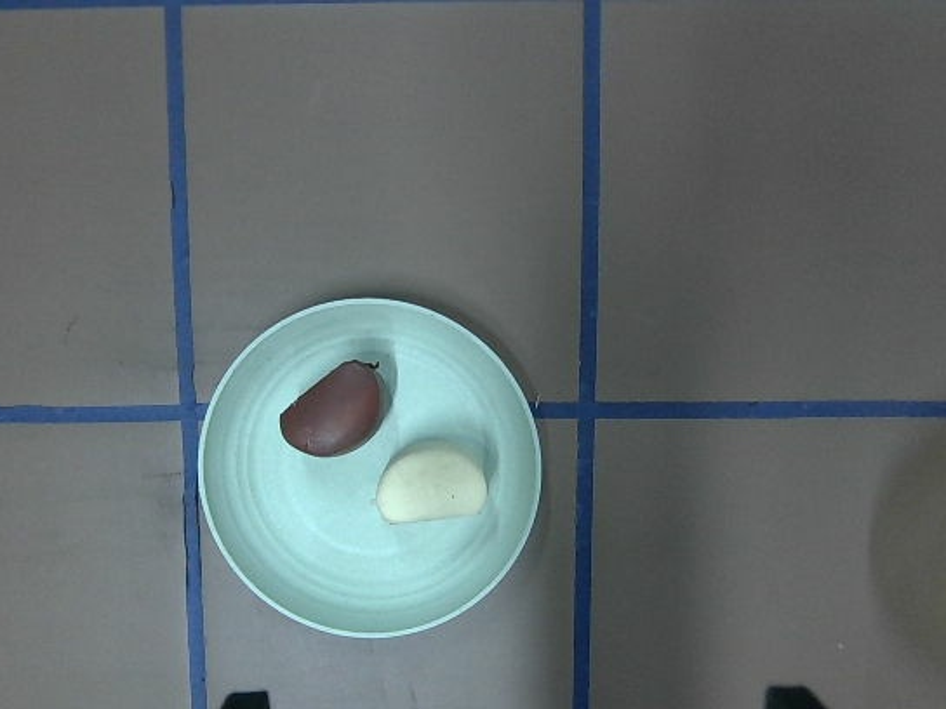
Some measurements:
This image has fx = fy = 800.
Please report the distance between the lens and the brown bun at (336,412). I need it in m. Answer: about 0.447 metres
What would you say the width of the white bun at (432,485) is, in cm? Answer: about 5.9 centimetres
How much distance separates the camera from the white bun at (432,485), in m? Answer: about 0.451 metres
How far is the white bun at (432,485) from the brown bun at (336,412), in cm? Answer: about 6.7 centimetres
